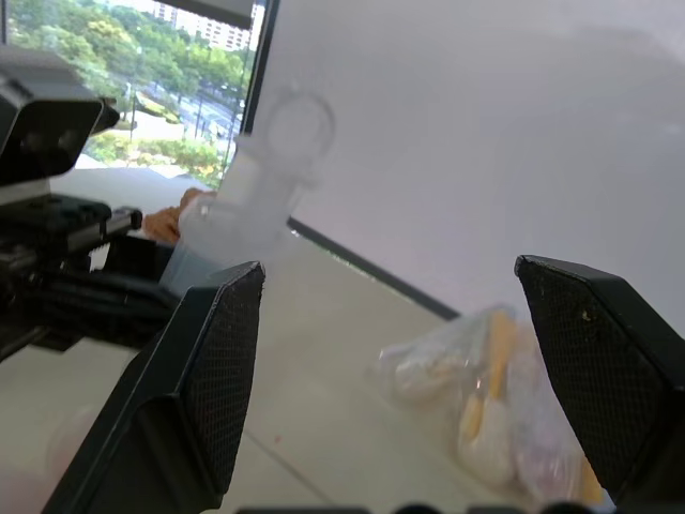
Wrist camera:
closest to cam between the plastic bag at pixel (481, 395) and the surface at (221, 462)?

surface at (221, 462)

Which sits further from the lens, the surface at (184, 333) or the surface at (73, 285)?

surface at (73, 285)

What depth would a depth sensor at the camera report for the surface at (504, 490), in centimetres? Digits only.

33.3

